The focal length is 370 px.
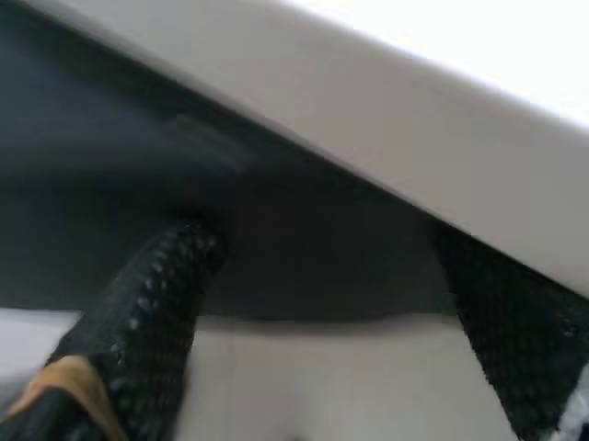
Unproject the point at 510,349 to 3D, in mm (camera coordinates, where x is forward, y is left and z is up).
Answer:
(66, -39, -24)

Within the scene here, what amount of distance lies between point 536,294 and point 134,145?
0.082 meters

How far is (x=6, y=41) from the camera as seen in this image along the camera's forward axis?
77 mm

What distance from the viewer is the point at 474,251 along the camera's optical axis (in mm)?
78

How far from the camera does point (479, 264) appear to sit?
76 millimetres

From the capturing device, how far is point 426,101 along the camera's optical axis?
0.066m

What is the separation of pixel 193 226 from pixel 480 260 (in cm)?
6.4

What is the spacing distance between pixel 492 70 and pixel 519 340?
0.046 meters

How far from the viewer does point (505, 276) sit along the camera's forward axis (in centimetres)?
7.0

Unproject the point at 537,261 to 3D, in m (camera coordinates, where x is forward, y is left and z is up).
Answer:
(0.065, -0.043, -0.008)

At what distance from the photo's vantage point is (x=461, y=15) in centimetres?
5.8

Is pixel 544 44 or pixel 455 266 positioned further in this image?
pixel 455 266

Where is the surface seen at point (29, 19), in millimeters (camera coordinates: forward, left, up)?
(76, 54, 40)

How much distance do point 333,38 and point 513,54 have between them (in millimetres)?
28

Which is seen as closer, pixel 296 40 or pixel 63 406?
pixel 63 406

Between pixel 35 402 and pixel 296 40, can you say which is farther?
pixel 296 40

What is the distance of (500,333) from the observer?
68mm

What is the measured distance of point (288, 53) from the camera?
0.239 feet

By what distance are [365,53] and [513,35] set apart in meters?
0.022

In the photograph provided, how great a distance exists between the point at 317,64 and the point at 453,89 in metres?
0.026

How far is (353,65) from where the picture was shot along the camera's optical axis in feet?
0.222
